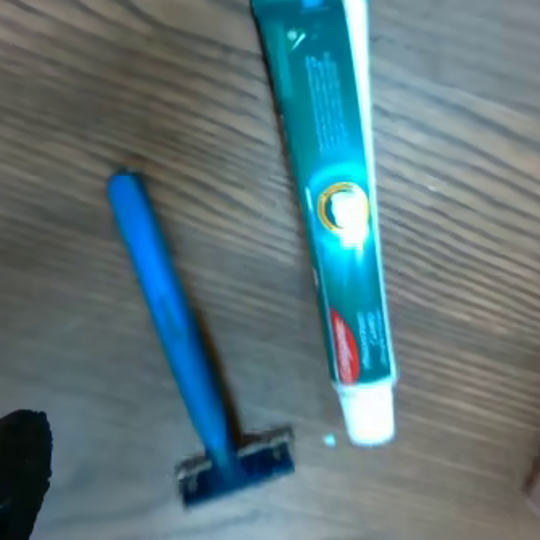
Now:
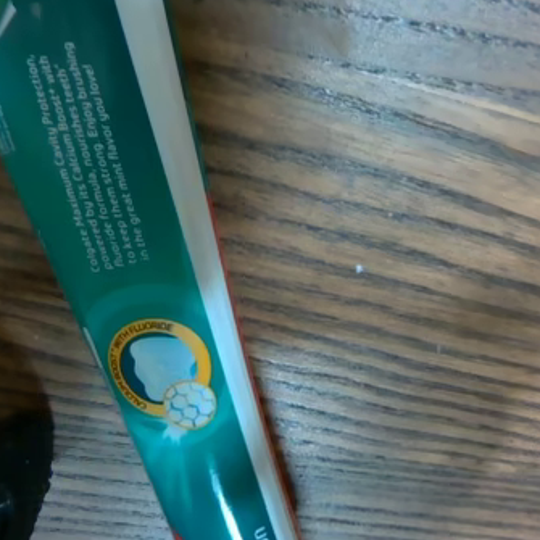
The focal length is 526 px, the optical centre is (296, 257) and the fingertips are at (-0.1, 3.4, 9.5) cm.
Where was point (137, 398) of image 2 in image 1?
[329, 224]
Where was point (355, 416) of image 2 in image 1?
[420, 279]
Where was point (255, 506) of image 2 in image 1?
[377, 293]
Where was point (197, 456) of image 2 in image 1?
[355, 257]
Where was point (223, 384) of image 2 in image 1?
[371, 222]
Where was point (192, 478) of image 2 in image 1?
[350, 267]
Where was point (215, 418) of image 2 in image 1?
[365, 239]
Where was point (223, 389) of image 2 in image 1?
[371, 225]
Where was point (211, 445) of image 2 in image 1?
[363, 252]
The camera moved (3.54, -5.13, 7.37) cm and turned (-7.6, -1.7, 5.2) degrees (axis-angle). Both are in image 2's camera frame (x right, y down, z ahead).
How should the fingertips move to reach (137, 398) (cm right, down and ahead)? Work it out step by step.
Match in image 1: (329, 224)
Lens distortion: small
Corrected for the turn = (329, 224) rotated by (7.6, 1.7, -5.2) degrees = (339, 149)
Shift in y = 149 − 398 = -249 px
Pixels from centre = 149 − 257 = -108 px
Depth = (focal length × move down − pixels from centre × move ahead) / shift = (526 × (-5.13) − (-108) × 7.37) / (-249) = (-2698.38 − (-795.96)) / (-249) = -1902.42 / (-249) = 7.6 cm
Right of the camera = (x − centre x) × depth / focal length = (137 − 296) × 7.6 / 526 = -2.3 cm
Down from the camera = (y − centre y) × depth / focal length = (398 − 257) × 7.6 / 526 = 2.0 cm
From the fingertips = (right, down, depth) − fingertips = (-2.3, 2.0, 7.6) − (-0.1, 3.4, 9.5) = (-2.2, -1.4, -1.9) cm
Between the fingers? no
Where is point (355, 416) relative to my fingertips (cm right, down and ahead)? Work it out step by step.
Match in image 1: (420, 279)
Lens distortion: small
Corrected for the turn = (420, 279) rotated by (7.6, 1.7, -5.2) degrees = (436, 197)
Shift in y = 197 − 416 = -219 px
Pixels from centre = 197 − 257 = -60 px
Depth = (focal length × move down − pixels from centre × move ahead) / shift = (526 × (-5.13) − (-60) × 7.37) / (-219) = (-2698.38 − (-442.2)) / (-219) = -2256.18 / (-219) = 10.3 cm
Right of the camera = (x − centre x) × depth / focal length = (355 − 296) × 10.3 / 526 = 1.2 cm
Down from the camera = (y − centre y) × depth / focal length = (416 − 257) × 10.3 / 526 = 3.1 cm
From the fingertips = (right, down, depth) − fingertips = (1.2, 3.1, 10.3) − (-0.1, 3.4, 9.5) = (1.3, -0.3, 0.8) cm
Between the fingers? maybe
